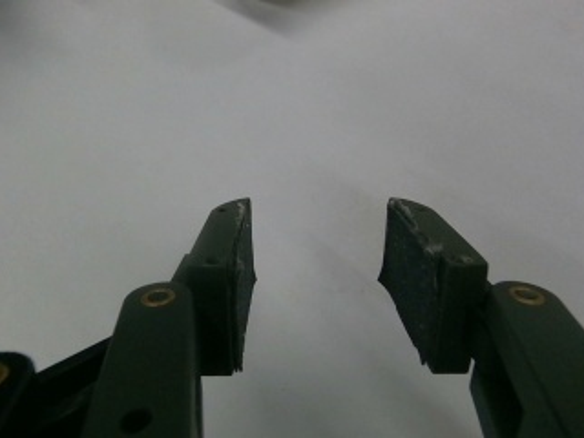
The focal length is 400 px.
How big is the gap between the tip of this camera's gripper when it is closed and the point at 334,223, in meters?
0.046

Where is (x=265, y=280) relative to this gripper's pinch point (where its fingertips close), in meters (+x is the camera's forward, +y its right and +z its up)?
(0.042, -0.020, -0.017)

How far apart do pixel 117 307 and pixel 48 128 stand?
0.117m

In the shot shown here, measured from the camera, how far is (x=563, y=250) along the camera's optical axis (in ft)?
0.441

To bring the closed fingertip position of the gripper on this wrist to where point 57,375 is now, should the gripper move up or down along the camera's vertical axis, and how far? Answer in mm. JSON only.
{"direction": "down", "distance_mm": 18}

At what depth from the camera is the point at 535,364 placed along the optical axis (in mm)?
55

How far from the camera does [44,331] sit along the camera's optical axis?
170 mm

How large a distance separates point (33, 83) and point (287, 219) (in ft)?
0.607

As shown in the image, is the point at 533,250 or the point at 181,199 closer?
the point at 533,250

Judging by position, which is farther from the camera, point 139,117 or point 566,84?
point 139,117

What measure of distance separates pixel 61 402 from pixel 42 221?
0.159m

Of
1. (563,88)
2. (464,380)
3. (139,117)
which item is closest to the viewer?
(464,380)

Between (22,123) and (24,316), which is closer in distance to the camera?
(24,316)

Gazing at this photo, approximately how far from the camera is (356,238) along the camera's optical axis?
0.501 ft

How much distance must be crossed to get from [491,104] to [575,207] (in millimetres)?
52

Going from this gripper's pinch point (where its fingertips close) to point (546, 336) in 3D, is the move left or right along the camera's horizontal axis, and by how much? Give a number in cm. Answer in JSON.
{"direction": "right", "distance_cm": 2.9}

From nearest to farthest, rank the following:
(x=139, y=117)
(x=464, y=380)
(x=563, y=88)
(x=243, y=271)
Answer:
(x=243, y=271), (x=464, y=380), (x=563, y=88), (x=139, y=117)

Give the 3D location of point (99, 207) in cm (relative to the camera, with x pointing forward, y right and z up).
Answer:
(18.8, -9.1, 0.6)

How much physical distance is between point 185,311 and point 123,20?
23.3cm

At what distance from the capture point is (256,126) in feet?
0.605

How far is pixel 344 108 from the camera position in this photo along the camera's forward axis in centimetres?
17.7

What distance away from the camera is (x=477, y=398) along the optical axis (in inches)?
2.77

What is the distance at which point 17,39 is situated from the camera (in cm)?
25.4

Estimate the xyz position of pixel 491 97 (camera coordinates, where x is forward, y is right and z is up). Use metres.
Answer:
(0.162, 0.083, 0.050)

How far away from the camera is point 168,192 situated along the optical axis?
18.2cm

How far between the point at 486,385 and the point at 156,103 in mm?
194

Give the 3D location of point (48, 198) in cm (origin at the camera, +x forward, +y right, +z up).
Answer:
(19.8, -12.2, 1.0)
